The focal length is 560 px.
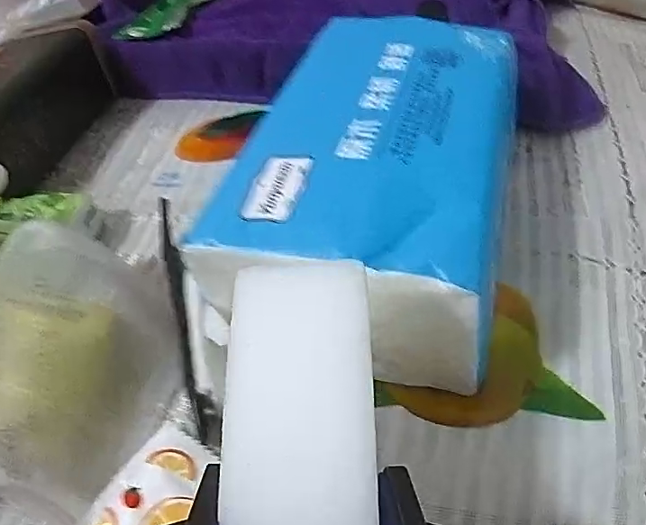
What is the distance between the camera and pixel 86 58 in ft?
1.007

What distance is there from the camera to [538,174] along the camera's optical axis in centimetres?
24.3

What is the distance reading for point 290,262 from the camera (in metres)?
0.151

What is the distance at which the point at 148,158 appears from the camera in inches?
11.54

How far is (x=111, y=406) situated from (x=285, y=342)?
0.331ft

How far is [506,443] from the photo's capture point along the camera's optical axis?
6.31 inches

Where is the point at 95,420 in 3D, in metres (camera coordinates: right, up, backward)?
(-0.079, -0.053, -0.177)

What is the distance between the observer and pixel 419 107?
0.183 metres

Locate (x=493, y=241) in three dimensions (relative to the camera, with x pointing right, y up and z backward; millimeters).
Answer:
(51, 7, -162)

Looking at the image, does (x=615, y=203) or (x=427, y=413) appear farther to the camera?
(x=615, y=203)

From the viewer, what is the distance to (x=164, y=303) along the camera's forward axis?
0.219 metres

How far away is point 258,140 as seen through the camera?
18.7 centimetres

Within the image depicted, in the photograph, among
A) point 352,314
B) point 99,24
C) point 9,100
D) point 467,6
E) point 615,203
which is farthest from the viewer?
point 99,24

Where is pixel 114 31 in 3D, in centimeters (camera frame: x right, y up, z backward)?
(-16.2, 18.9, -39.5)

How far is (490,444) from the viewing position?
0.161 m

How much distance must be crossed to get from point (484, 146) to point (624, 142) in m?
0.136

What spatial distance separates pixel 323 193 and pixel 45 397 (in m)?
0.114

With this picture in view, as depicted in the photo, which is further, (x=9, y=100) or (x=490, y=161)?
(x=9, y=100)

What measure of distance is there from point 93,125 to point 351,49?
191 mm

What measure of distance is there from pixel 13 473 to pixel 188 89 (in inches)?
9.71

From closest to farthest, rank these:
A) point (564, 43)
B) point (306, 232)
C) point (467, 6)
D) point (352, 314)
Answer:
point (352, 314) < point (306, 232) < point (564, 43) < point (467, 6)

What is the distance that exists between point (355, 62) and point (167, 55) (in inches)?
6.01

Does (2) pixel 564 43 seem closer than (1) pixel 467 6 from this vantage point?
Yes
